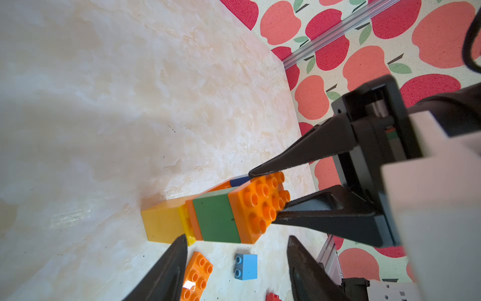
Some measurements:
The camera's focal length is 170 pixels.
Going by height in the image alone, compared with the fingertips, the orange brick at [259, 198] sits higher.
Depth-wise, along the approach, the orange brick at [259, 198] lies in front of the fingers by 22 millimetres.
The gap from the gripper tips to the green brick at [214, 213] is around 28 millimetres.
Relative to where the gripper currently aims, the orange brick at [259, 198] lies 15 millimetres to the right and 11 millimetres up.
